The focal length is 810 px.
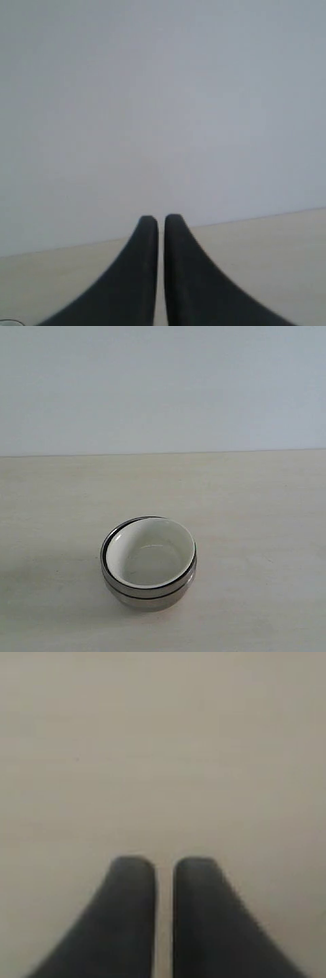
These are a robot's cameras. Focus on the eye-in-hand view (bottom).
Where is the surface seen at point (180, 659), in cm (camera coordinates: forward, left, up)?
(57.6, -1.2, 11.2)

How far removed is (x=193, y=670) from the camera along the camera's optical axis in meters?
0.56

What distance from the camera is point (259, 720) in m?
0.50

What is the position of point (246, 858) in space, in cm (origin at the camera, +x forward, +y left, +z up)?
(39.8, -4.1, -2.1)

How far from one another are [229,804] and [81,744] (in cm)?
11.0

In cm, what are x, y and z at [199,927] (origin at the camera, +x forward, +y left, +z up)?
(9.2, -0.4, -1.2)

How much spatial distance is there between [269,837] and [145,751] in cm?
10.8

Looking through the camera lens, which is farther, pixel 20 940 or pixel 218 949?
pixel 20 940

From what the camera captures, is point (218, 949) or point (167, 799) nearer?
point (218, 949)

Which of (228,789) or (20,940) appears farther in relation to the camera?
(228,789)

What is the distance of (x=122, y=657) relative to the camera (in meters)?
0.58

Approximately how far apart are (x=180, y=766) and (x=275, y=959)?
38.7 centimetres

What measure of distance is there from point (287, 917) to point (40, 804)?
0.510 ft

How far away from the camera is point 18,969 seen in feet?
1.18

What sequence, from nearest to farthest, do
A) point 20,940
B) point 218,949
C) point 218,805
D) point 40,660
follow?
1. point 218,949
2. point 20,940
3. point 218,805
4. point 40,660

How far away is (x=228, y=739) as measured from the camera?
48.8 cm

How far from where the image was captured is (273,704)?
1.708ft

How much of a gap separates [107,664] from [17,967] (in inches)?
10.85

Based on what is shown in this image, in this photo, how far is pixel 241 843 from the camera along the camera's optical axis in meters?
0.41

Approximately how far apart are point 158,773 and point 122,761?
25 millimetres

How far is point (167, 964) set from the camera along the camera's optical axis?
0.10m

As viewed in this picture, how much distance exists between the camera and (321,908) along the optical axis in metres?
0.37

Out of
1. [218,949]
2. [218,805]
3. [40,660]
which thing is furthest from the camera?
[40,660]
